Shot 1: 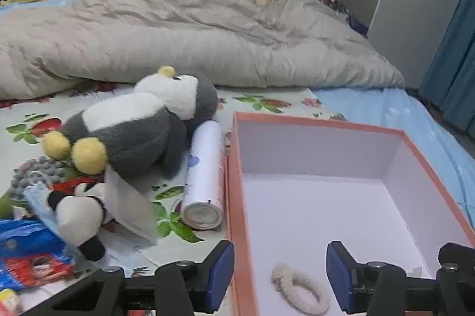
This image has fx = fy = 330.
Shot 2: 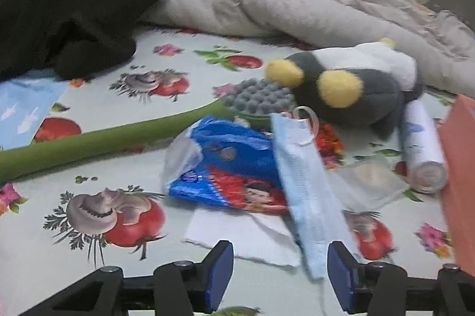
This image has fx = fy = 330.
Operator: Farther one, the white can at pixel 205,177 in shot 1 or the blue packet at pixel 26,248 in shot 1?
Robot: The white can
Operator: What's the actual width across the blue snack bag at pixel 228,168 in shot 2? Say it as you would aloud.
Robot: Twelve centimetres
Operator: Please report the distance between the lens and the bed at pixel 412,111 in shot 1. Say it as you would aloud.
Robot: Ninety-four centimetres
